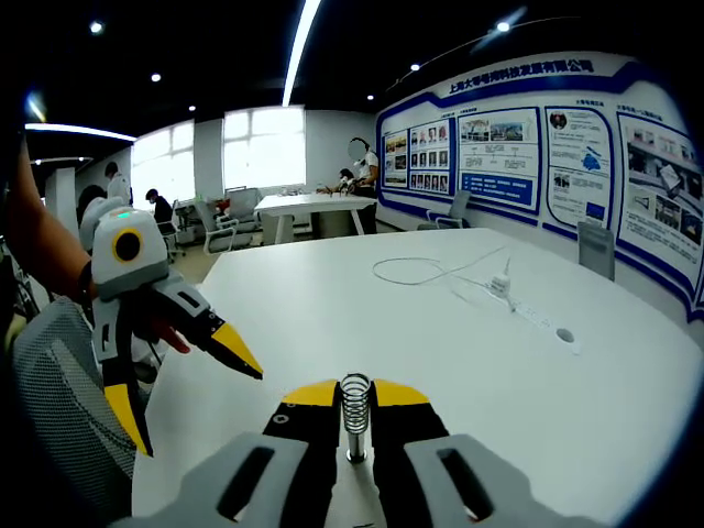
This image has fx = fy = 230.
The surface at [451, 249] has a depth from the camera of 687 mm.
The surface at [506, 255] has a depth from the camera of 641 mm.
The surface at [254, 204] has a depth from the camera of 3003 mm.
